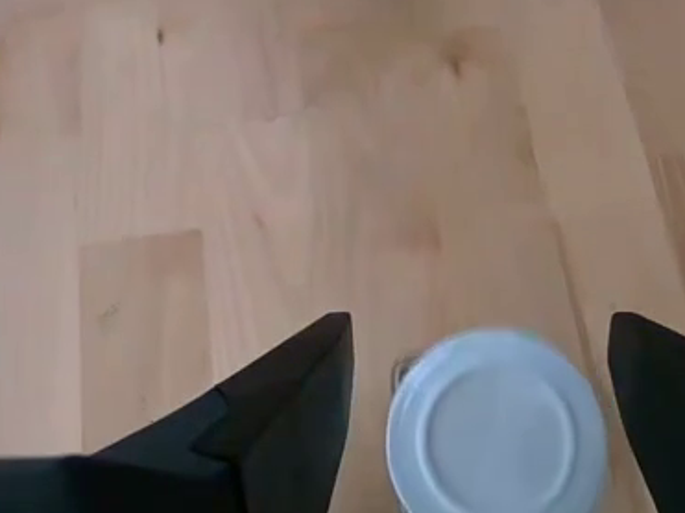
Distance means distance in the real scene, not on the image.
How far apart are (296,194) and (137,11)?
0.116 meters

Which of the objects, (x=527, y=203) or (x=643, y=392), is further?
(x=527, y=203)

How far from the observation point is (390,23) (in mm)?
268

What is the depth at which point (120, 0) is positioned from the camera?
281 millimetres

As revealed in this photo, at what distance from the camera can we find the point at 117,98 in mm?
267

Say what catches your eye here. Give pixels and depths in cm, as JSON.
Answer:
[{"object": "wooden table", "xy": [108, 183], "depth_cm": 25.6}, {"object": "white-capped jar", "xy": [493, 443], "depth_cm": 11.6}]

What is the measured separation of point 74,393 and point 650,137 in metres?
0.251

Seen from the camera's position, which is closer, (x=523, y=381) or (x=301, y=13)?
(x=523, y=381)

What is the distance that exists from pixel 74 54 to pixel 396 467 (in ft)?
0.786

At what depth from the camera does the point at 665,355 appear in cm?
8.0

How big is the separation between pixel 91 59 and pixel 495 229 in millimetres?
189

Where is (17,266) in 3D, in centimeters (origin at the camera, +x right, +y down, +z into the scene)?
(-12.4, 0.4, 24.9)

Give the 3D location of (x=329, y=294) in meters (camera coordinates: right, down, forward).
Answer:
(-0.004, 0.015, 0.236)

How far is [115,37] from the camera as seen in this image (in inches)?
10.86

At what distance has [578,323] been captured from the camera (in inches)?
8.80

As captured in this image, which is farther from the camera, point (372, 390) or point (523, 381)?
point (372, 390)

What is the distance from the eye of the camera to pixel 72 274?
24.6 cm

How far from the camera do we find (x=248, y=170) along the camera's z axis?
0.253m
